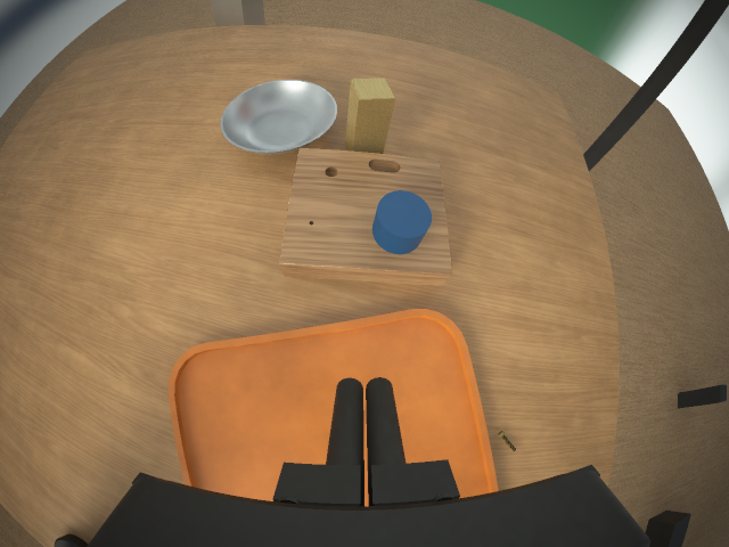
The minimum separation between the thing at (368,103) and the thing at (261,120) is 17 mm.
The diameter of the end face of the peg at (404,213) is 51 mm.
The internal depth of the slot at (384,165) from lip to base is 12 mm.
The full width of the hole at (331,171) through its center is 14 mm.
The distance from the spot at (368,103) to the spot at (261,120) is 190 mm.
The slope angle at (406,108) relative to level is 0 degrees.
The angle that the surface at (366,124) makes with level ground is 90 degrees.
